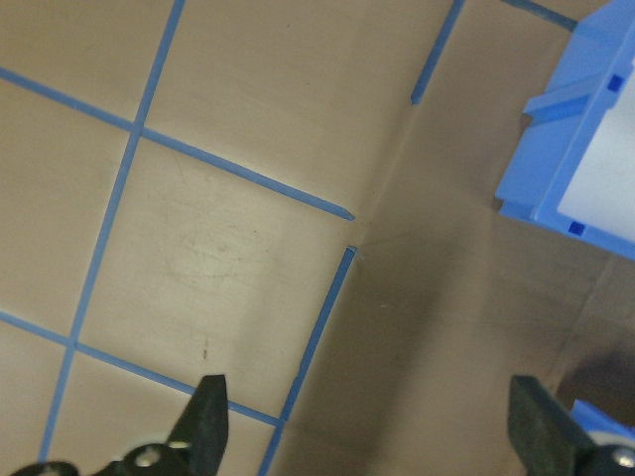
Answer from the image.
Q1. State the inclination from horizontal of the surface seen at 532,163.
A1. roughly 89 deg

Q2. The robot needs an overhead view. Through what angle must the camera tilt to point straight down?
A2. roughly 10 deg

